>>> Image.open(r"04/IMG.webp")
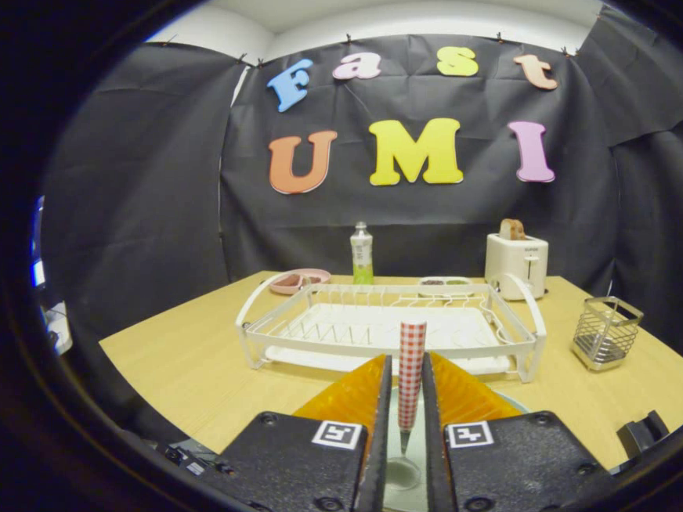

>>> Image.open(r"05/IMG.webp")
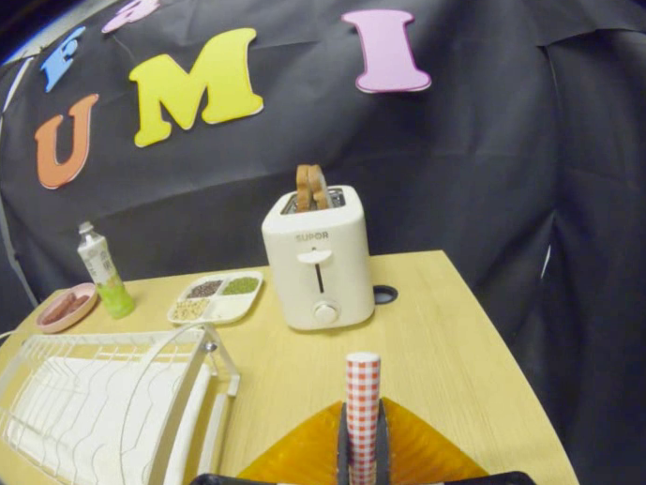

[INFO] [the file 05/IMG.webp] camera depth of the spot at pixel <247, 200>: 66.6 centimeters.
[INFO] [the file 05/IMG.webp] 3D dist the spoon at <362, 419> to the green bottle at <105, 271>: 55.1 centimeters.
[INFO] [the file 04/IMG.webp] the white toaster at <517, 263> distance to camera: 47.3 centimeters.
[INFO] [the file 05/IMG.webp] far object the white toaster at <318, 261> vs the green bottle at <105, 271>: The green bottle.
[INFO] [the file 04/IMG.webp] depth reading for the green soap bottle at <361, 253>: 66.6 centimeters.
